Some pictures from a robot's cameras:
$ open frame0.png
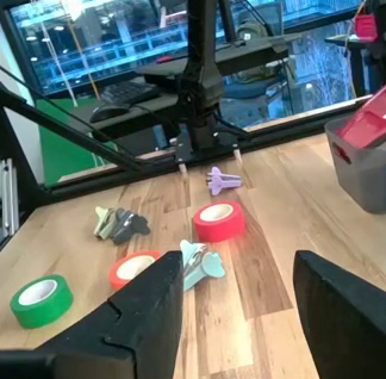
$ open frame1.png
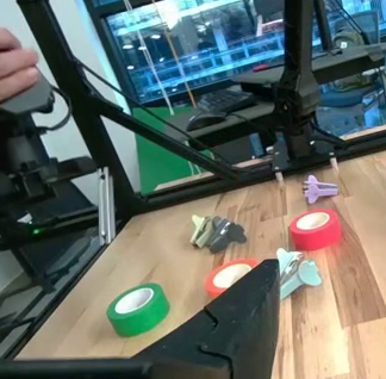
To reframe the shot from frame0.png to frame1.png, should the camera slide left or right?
left

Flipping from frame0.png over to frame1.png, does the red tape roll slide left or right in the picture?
right

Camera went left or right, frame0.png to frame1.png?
left

